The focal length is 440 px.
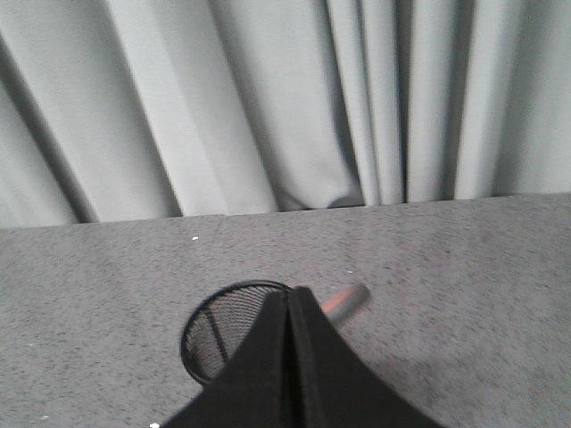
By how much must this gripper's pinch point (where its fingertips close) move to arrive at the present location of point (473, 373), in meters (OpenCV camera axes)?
(0.144, 0.101, 0.229)

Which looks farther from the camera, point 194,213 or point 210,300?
point 194,213

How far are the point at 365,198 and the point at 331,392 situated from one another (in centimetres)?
50.2

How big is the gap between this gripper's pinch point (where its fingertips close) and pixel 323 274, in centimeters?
34.8

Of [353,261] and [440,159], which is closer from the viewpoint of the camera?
[353,261]

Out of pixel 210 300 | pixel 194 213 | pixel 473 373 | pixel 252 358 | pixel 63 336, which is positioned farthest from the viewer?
pixel 194 213

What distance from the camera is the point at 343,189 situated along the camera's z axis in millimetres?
583

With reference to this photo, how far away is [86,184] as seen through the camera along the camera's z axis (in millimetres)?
576

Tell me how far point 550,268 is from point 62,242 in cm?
57.1

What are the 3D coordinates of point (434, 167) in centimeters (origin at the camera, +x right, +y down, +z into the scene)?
(17.4, -4.5, 52.5)

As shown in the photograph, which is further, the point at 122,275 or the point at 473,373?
the point at 122,275

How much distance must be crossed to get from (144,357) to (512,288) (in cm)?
34.7

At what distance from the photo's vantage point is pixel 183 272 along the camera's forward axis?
0.496m

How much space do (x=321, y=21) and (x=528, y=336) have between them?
1.149ft

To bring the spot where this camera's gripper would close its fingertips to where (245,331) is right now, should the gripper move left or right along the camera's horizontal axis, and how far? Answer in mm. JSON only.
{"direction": "left", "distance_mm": 35}

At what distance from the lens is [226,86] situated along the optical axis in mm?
492

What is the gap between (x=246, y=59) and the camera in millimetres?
500

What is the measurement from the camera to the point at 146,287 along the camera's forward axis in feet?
1.591

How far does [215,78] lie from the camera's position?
48.1cm

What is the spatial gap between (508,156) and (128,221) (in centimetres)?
49.5

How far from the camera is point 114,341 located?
428 mm

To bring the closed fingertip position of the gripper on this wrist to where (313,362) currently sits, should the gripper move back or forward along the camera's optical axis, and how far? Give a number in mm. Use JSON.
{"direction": "back", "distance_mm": 39}

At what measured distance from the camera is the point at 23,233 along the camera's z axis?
0.613 meters

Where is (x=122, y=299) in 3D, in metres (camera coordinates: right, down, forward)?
(-0.180, 0.102, 0.476)

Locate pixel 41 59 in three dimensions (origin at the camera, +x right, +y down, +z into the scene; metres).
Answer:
(-0.269, -0.158, 0.479)

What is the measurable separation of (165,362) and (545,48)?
1.591 feet

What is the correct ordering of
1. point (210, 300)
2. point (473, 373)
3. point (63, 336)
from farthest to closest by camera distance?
point (63, 336), point (473, 373), point (210, 300)
